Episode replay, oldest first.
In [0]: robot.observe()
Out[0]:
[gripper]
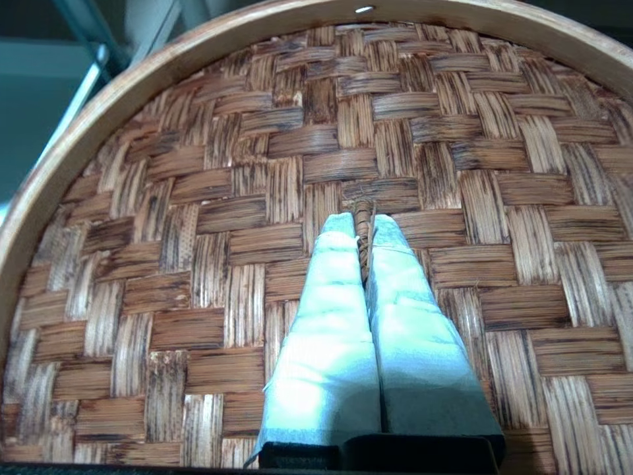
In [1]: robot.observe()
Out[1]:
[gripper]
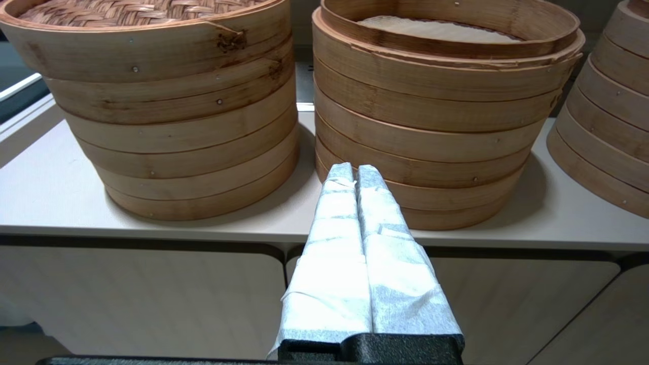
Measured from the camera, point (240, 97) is 11.9 inches away.
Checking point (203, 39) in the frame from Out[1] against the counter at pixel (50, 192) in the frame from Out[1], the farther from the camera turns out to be the counter at pixel (50, 192) in the frame from Out[1].
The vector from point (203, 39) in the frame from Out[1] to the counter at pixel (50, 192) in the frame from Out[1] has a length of 11.7 inches.
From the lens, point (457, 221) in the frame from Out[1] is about 13.8 inches away.
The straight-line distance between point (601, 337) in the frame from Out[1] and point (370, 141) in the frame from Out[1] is 18.8 inches.
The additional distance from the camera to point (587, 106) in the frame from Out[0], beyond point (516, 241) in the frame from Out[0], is 0.9 inches.
